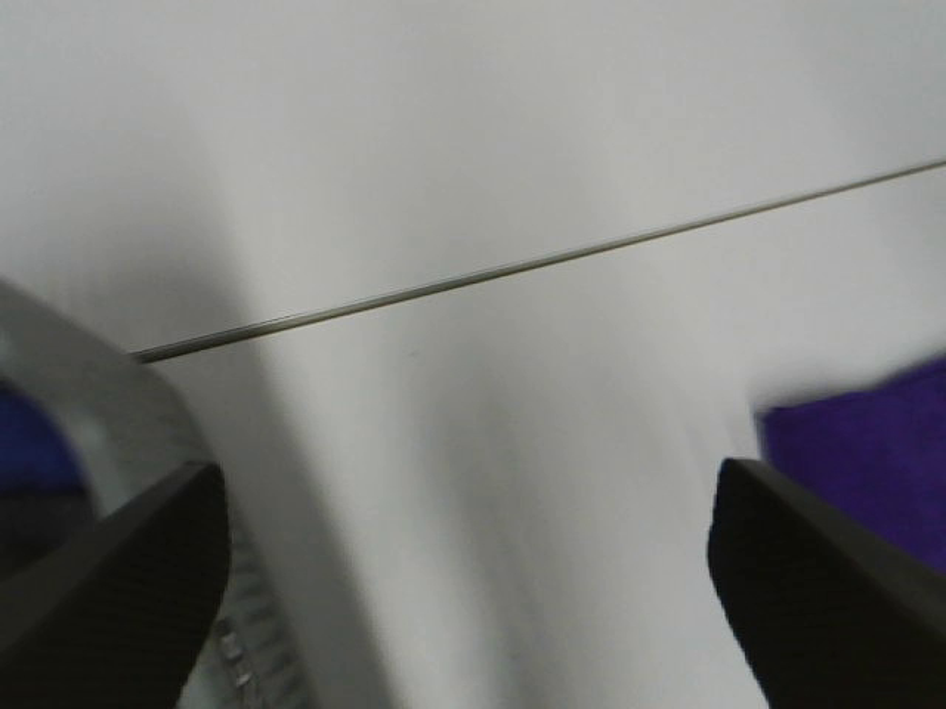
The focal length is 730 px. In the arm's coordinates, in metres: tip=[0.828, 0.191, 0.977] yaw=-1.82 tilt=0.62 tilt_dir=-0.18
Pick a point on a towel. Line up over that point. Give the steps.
Towel: pixel (871, 460)
Where the gripper would land: (479, 512)
Offset right in the picture ≈ 0.186 m
Offset up in the picture ≈ 0.028 m
Picture right, in the arm's axes = (cos(yaw), sin(yaw)) = (cos(-1.82), sin(-1.82)) = (-0.247, -0.969)
Picture up, in the arm's axes = (-sin(yaw), cos(yaw)) = (0.969, -0.247)
Move = offset right × picture right + offset up × picture up = 0.186 × (-0.247, -0.969) + 0.028 × (0.969, -0.247) = (-0.019, -0.187) m
Target = tip + move = (0.828, 0.191) + (-0.019, -0.187) = (0.809, 0.004) m
Length of the move = √((-0.019)² + (-0.187)²) = 0.188 m
Lined up already (within 0.02 m)? 0.188 ≥ 0.02, so no
